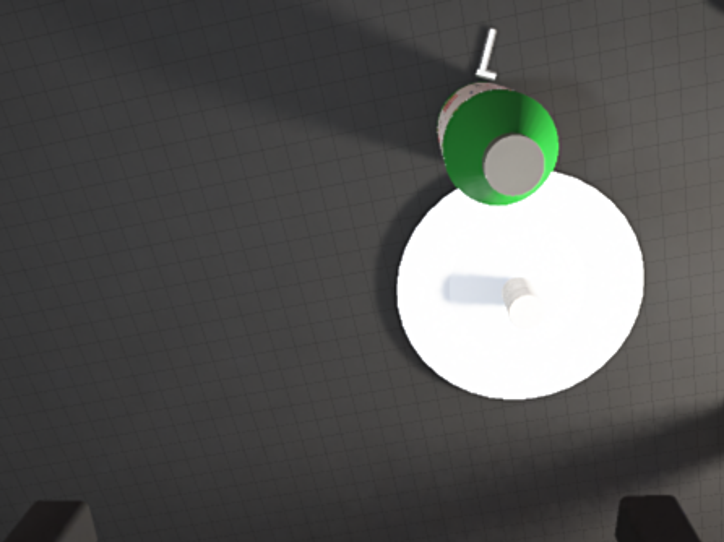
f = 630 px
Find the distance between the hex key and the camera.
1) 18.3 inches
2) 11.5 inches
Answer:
1
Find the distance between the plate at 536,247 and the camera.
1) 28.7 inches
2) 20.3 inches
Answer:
2
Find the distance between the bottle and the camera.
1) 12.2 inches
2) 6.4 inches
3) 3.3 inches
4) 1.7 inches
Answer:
1
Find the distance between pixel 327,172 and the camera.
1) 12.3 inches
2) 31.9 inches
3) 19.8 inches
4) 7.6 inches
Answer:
3
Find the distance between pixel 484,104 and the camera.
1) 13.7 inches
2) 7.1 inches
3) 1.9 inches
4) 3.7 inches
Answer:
1
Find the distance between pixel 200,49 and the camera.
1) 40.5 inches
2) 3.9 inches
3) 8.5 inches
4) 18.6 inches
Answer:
4
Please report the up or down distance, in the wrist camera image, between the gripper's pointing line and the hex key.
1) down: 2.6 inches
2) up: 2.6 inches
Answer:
2
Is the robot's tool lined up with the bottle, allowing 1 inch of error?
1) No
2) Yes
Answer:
1
